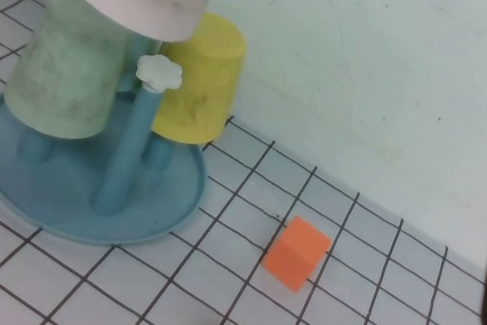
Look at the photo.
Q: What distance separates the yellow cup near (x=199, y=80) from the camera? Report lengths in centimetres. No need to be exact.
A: 44 cm.
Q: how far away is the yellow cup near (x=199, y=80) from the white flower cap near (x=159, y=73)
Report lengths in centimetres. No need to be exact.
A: 5 cm.
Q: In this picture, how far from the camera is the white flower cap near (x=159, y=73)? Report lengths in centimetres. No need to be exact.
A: 39 cm.
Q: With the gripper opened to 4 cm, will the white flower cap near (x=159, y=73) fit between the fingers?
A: Yes.
